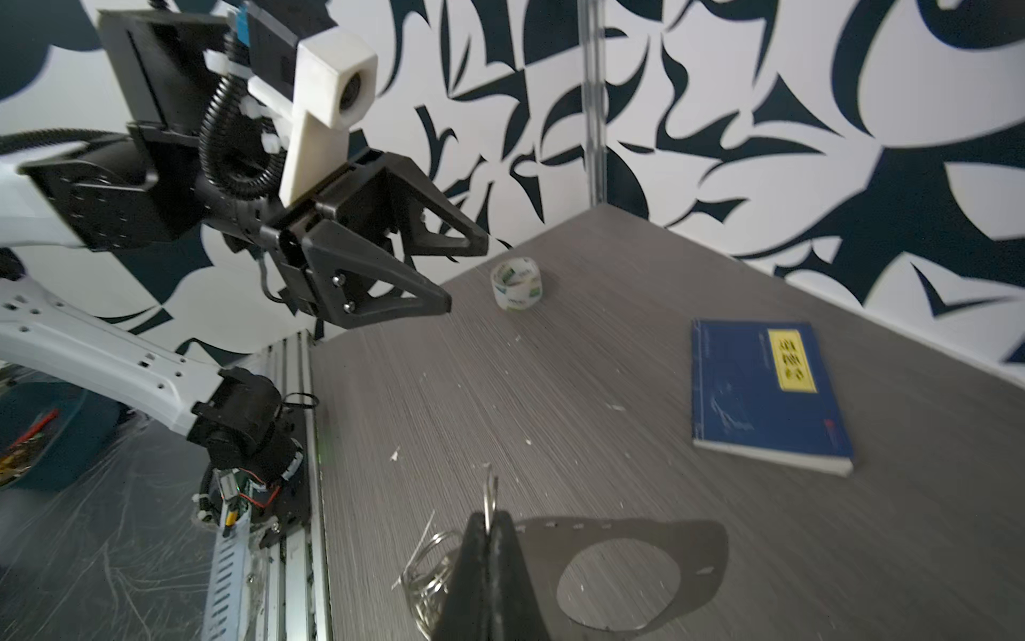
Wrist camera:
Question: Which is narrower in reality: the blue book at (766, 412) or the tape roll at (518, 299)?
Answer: the tape roll

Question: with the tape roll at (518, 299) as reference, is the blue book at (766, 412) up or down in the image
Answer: down

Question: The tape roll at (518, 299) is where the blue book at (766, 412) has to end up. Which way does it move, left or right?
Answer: left

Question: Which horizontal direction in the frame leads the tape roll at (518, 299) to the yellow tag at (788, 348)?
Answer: right

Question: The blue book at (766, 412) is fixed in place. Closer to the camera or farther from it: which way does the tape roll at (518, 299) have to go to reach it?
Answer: closer

